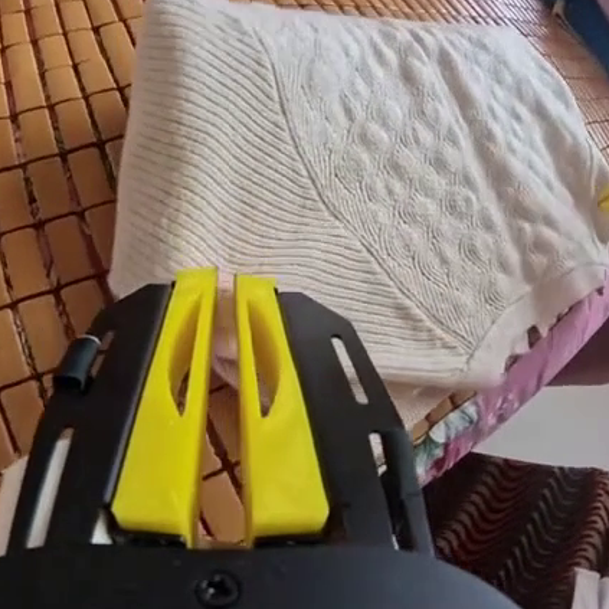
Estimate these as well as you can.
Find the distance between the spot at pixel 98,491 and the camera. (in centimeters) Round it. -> 6
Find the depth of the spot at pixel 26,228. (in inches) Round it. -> 9
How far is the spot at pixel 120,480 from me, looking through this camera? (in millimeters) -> 64
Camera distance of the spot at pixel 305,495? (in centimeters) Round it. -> 7
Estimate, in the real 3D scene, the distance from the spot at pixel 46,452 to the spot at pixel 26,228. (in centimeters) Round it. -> 22
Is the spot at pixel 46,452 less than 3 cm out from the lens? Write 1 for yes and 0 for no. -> 0
